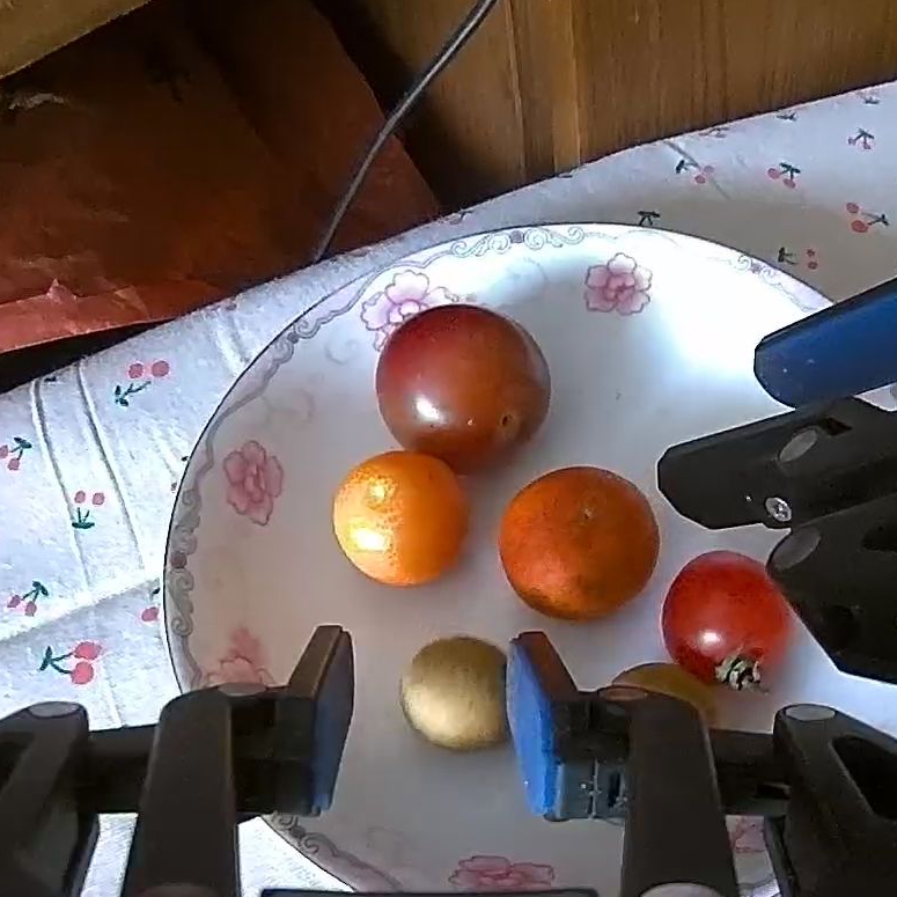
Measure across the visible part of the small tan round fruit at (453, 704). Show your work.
Physical size ≈ 2.4 cm
Endpoints: (453, 637), (454, 751)
Size in the image = √((454 − 453)² + (751 − 637)²) = 114 px
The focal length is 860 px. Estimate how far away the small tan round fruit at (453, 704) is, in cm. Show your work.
Distance = focal length × physical size / size in the image = 860 × 2.4 / 114 = 18.1 cm
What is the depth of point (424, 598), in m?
0.20
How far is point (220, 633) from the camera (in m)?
0.18
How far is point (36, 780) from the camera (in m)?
0.08
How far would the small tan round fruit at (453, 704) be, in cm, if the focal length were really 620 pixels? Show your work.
Distance = focal length × physical size / size in the image = 620 × 2.4 / 114 = 13.1 cm
